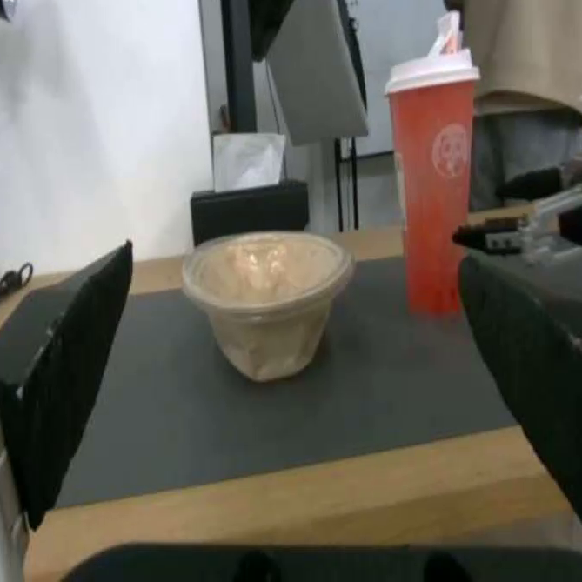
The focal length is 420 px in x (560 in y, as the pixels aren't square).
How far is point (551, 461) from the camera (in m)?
0.090
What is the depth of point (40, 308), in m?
0.094
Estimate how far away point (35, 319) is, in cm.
9.0
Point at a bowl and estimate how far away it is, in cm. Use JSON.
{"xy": [269, 331], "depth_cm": 30.8}
